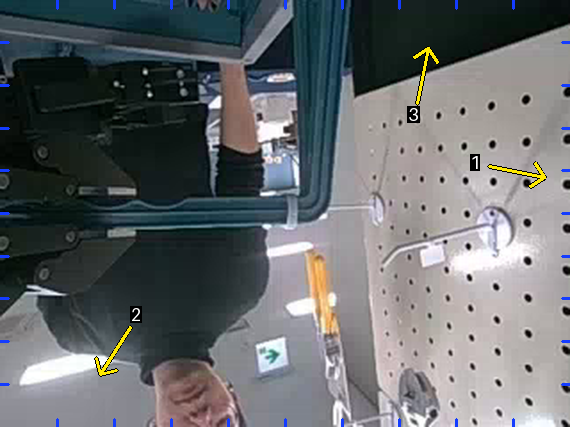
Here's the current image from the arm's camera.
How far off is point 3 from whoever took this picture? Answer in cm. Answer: 36.9 cm
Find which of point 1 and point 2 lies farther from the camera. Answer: point 2
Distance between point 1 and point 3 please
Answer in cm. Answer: 17.9 cm
